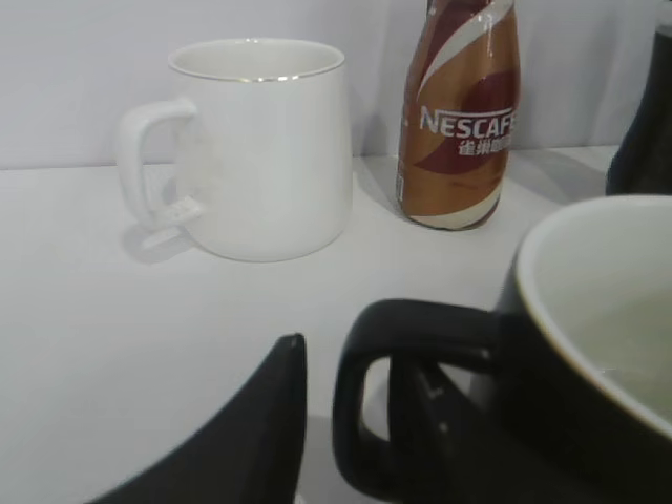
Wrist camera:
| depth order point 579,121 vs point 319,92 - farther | Point 579,121. |
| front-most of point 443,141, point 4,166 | Point 443,141. |
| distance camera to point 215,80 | 8.1 inches. |
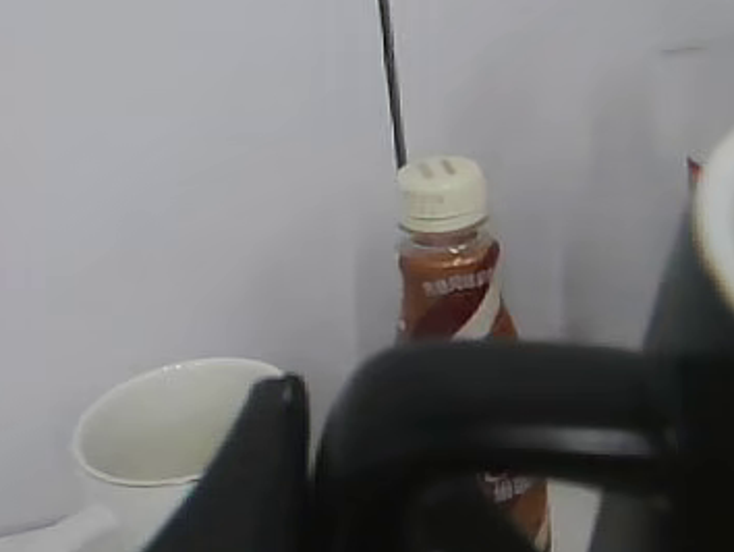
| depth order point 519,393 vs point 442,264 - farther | Point 442,264. |
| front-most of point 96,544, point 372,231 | Point 96,544. |
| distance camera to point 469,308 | 14.2 inches. |
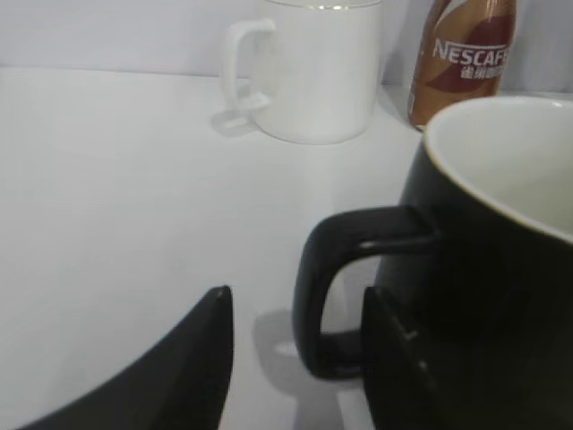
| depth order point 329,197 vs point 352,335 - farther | Point 329,197. |
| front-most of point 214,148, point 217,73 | Point 214,148. |
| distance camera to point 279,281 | 7.4 inches. |
